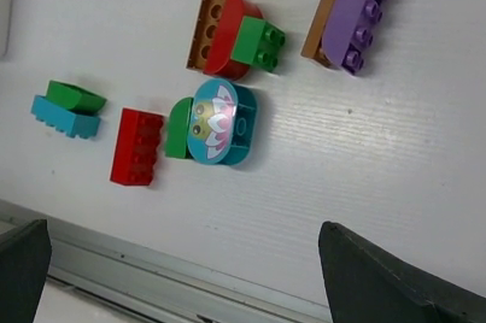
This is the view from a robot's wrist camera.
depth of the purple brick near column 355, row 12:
11in
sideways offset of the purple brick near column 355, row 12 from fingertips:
right by 4in
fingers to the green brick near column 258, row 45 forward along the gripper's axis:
8in
